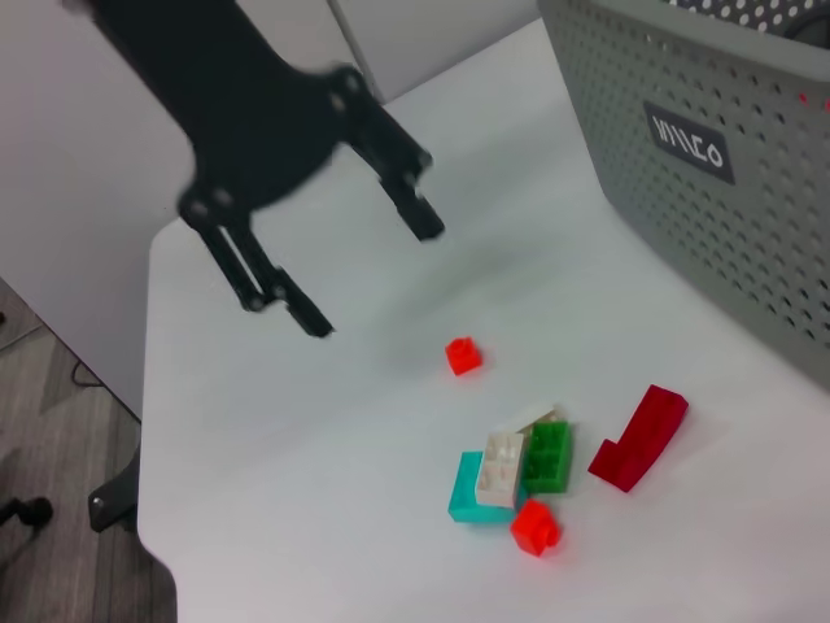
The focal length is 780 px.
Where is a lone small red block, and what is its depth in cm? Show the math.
Pixel: (462, 356)
Edge pixels: (455, 339), (470, 370)
Size in the image = sqrt((470 - 455)^2 + (370 - 339)^2) = 34 px
Physical size: about 1.9 cm
Distance from the camera = focal length * physical size / size in the image = 780 * 1.9 / 34 = 43.6 cm
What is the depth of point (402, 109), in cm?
69.2
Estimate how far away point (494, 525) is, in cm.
33.8
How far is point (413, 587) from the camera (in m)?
0.334
